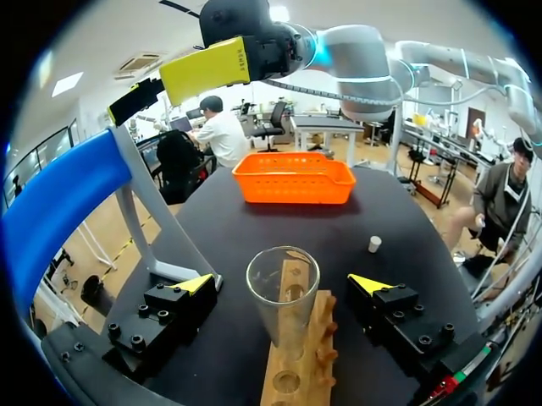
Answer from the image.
1. Identify the one closer to the camera: pixel [191, 228] or pixel [342, 311]. Use a full sentence.
Between pixel [191, 228] and pixel [342, 311], the lens is nearest to pixel [342, 311].
2. Can you tell how far pixel [164, 102] is from the camera? I need it in centimetres. Round it. Use a full sentence.
The depth of pixel [164, 102] is 200 cm.
3. depth of pixel [141, 241]
I need it in centimetres. Round it. Use a full sentence.
Pixel [141, 241] appears at a camera distance of 23 cm.
4. Along the viewing direction, how far away is pixel [217, 118]? I need it in centimetres. Round it. Use a full sentence.
Measured from the camera, pixel [217, 118] is 144 cm away.
5. How far is pixel [235, 228] from me, looking through this camera? I need it in centimetres. Round it. Use a full sentence.
The camera is separated from pixel [235, 228] by 38 cm.
6. Along the viewing direction, how far away is pixel [413, 223]? I need it in centimetres. Round it. Use a full sentence.
Measured from the camera, pixel [413, 223] is 36 cm away.
7. Can you measure pixel [191, 228] to pixel [164, 102]? I need it in centimetres. Round it. Use a full sentence.
Pixel [164, 102] lies at a distance from pixel [191, 228] of about 286 cm.
